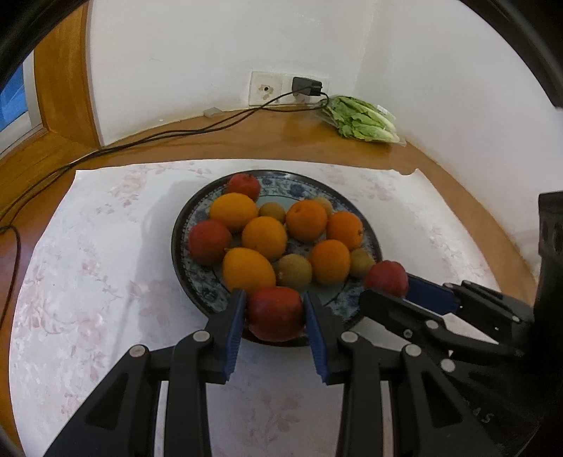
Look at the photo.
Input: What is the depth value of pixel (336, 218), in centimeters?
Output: 16.9 cm
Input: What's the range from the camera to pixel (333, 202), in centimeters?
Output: 21.6 cm
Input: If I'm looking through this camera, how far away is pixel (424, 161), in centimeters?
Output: 44.4 cm
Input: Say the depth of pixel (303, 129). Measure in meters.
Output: 0.385 m
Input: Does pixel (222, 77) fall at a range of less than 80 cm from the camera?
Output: yep
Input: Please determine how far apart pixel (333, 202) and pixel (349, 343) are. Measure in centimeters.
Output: 16.8 cm
